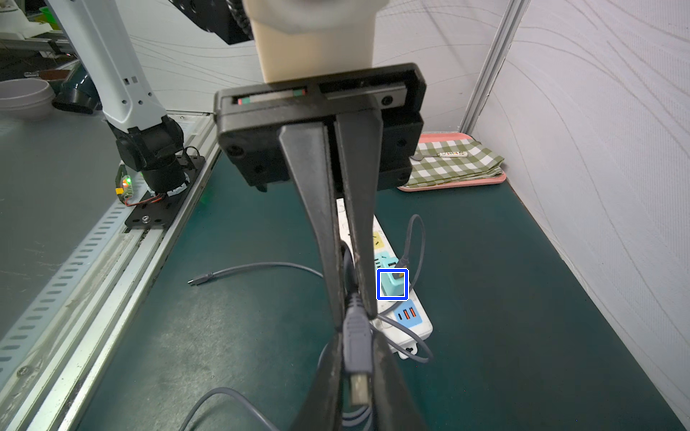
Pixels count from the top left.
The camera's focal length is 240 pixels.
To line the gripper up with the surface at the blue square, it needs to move 53 millimetres to the right.
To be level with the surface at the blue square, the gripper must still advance 204 millimetres.
